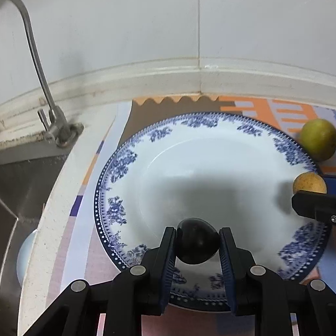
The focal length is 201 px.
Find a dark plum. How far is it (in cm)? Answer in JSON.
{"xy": [196, 241], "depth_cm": 10.7}
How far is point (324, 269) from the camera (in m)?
0.128
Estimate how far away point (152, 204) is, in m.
0.169
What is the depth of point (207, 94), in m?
0.313
